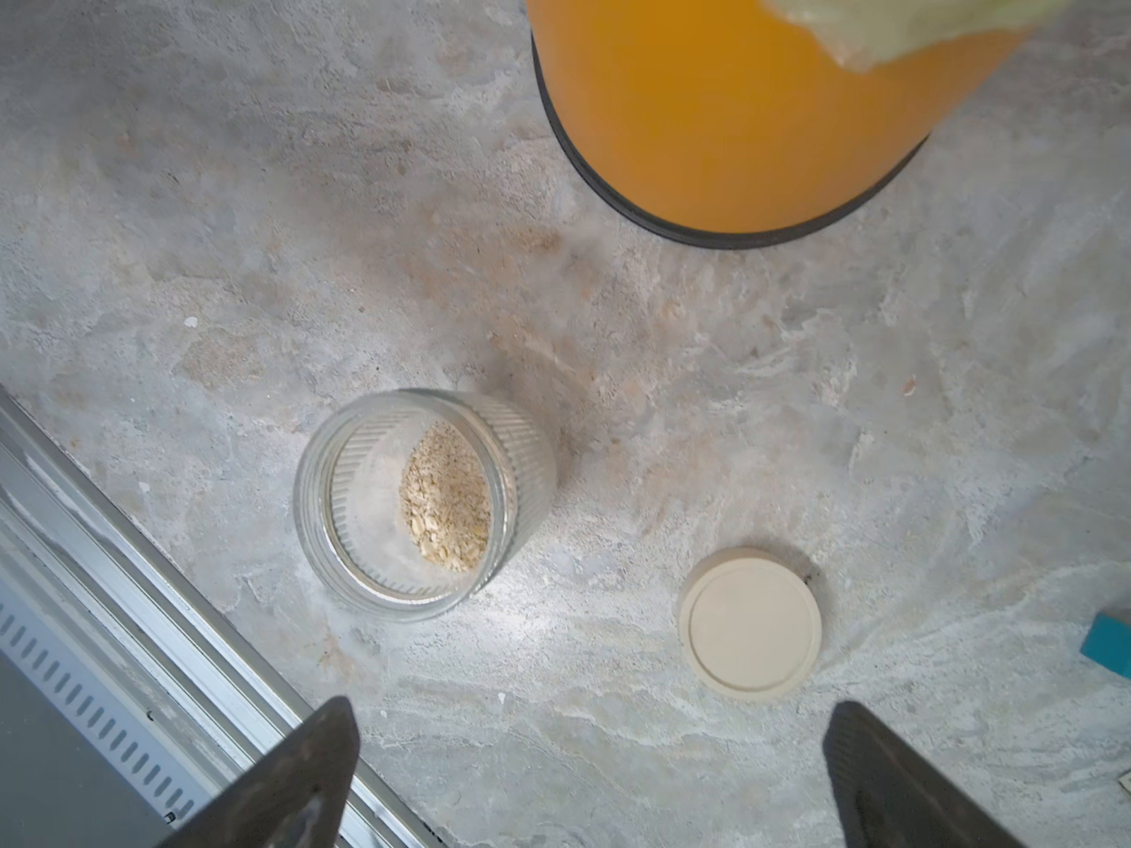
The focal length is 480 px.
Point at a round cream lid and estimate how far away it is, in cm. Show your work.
Location: (746, 608)
Edges: (749, 548), (749, 699)
Span in pixels = 699 - 548 = 151 px
Real span ≈ 8.4 cm
Depth = focal length × real span / span in pixels = 480 × 8.4 / 151 = 26.7 cm
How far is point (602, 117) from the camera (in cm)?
21.2
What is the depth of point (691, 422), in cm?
29.3
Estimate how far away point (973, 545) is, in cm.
28.2
